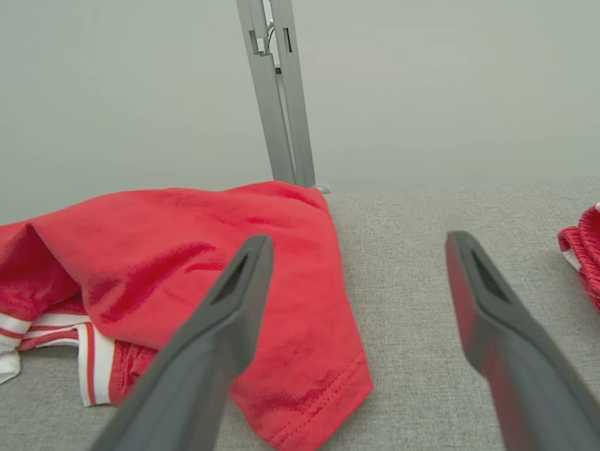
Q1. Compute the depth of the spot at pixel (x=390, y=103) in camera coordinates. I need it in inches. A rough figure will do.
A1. 26 inches

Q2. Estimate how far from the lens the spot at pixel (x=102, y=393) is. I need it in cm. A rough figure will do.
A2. 24 centimeters

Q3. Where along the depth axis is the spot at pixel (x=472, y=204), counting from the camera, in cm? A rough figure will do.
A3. 38 centimeters

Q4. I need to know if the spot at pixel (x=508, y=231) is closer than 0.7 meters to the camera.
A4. yes

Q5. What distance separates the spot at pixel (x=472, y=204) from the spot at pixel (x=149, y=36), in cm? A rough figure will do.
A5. 56 centimeters

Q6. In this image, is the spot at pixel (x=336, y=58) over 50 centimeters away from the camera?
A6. yes

